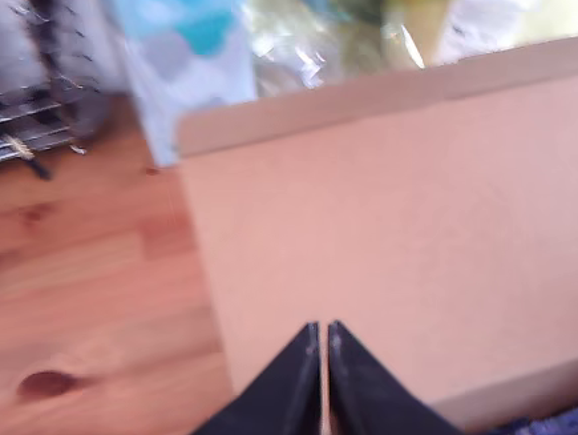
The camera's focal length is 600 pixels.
Comparing pixel (141, 32) and pixel (576, 339), the smaller distance from the camera belongs to pixel (576, 339).
The distance from pixel (550, 44) to pixel (294, 173) is 0.14 metres.
The camera depth at pixel (425, 13) is 0.50 metres.
Pixel (316, 133) lies at roughly 0.28 metres from the camera.
